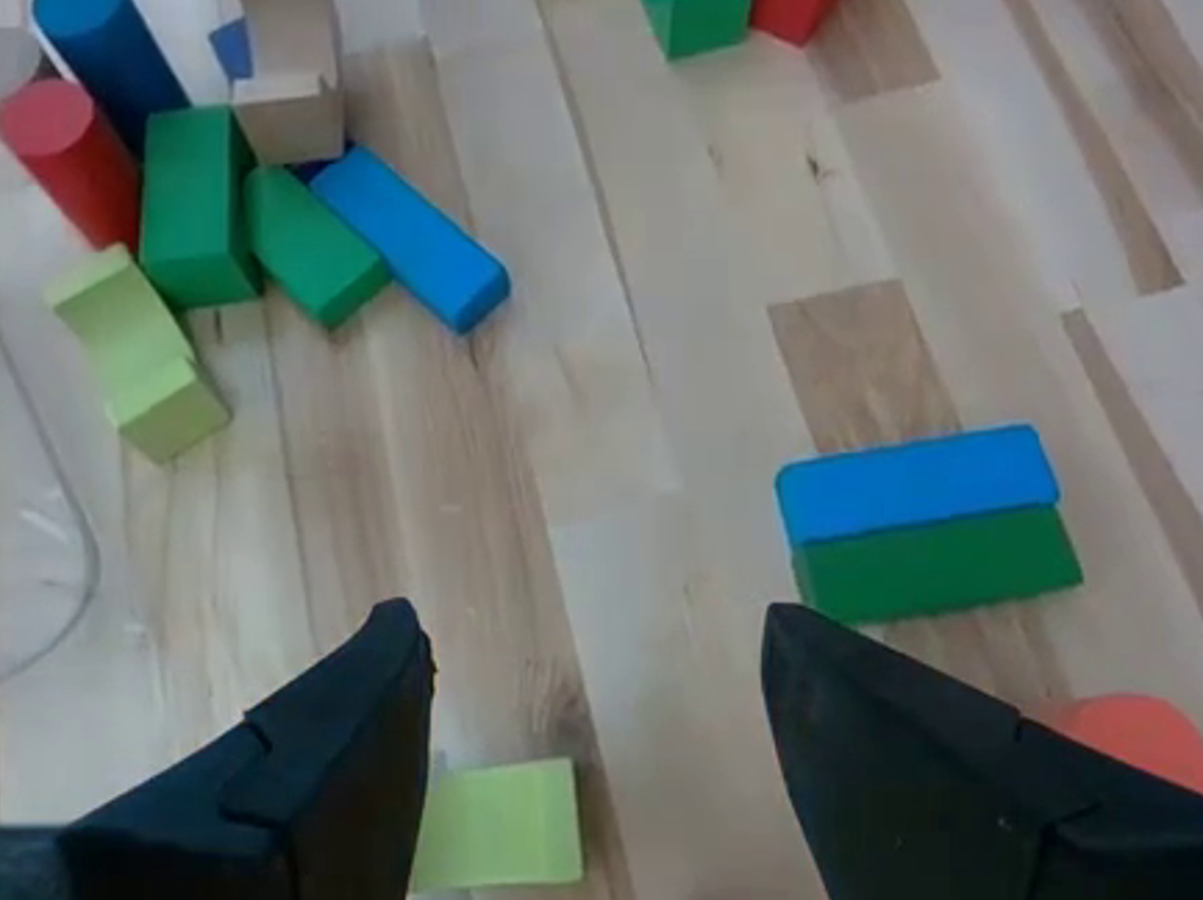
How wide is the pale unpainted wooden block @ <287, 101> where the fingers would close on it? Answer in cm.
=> It measures about 3.4 cm.
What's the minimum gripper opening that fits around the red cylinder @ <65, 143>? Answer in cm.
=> About 2.7 cm, judging by the image.
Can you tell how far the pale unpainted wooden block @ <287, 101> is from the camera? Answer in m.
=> Roughly 0.287 m from the viewpoint.
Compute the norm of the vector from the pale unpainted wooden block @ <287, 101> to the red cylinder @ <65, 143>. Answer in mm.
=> Best guess: 68 mm.
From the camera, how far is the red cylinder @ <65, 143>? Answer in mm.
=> Around 267 mm.
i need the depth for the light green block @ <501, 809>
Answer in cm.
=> Roughly 23.7 cm.
